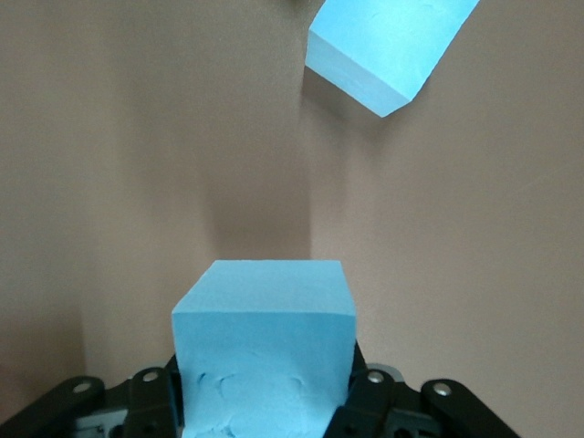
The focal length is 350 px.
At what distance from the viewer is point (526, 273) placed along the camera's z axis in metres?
0.25

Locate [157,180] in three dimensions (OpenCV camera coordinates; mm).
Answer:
(-91, -28, 234)

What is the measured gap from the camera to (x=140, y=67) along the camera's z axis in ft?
0.73

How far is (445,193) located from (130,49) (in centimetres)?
22.5

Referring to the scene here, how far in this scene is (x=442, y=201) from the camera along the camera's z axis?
23.8 cm

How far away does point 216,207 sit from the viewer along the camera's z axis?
237 millimetres

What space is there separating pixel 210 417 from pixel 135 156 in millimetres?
174

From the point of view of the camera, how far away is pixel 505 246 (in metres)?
0.24

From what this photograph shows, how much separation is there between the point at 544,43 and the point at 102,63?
281mm

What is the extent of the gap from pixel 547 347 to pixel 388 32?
0.24 metres

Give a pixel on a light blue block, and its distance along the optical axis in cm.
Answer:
[262, 351], 11.6 cm

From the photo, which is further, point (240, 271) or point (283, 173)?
point (283, 173)

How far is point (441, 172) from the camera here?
0.23m

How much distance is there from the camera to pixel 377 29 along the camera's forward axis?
0.545 feet

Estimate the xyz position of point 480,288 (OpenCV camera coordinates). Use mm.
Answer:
(131, 46, 247)

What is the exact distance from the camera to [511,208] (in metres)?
0.24

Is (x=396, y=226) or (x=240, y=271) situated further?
(x=396, y=226)

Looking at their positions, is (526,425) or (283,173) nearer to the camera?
(283,173)
